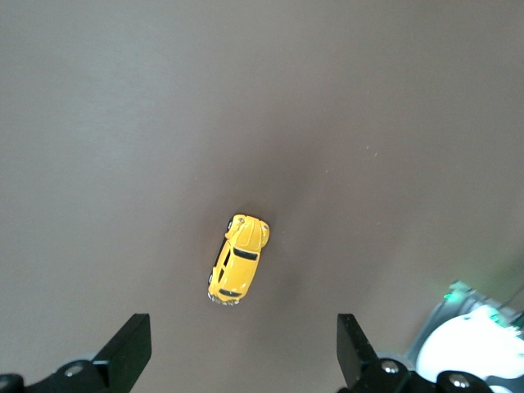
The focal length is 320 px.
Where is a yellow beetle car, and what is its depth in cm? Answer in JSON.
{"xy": [246, 237], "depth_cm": 35.9}
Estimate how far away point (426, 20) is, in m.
0.39
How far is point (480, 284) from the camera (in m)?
0.51
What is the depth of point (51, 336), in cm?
35.5
